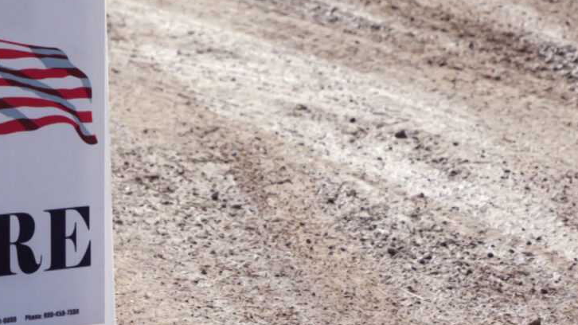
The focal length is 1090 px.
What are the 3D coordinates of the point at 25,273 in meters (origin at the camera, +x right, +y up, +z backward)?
(-0.90, -0.38, -3.73)

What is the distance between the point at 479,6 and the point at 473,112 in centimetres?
169

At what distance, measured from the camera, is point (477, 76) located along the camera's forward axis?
23.4ft

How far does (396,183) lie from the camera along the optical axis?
19.1 feet

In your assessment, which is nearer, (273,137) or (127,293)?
(127,293)

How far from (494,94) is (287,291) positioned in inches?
104

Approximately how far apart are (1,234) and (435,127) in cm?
336

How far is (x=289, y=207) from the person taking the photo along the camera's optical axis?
5529 millimetres

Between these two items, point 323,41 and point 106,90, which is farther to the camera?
point 323,41

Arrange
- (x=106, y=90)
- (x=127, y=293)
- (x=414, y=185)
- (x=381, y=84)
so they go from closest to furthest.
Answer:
1. (x=106, y=90)
2. (x=127, y=293)
3. (x=414, y=185)
4. (x=381, y=84)

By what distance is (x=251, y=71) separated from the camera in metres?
7.02

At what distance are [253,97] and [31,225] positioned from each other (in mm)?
3108

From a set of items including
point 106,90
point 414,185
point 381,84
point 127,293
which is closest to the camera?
point 106,90

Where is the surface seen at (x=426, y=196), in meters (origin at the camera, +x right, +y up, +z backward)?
(0.71, -0.17, -5.72)

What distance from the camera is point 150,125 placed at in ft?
20.4

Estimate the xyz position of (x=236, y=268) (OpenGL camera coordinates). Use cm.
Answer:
(-24, -48, -495)

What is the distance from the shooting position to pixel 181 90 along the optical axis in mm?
6687

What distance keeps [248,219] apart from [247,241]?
21 cm

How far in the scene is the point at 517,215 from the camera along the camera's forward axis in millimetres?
5616

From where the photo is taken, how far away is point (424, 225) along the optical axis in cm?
546

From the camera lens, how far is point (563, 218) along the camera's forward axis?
18.4ft

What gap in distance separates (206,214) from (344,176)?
872mm

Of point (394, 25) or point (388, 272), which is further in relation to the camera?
point (394, 25)
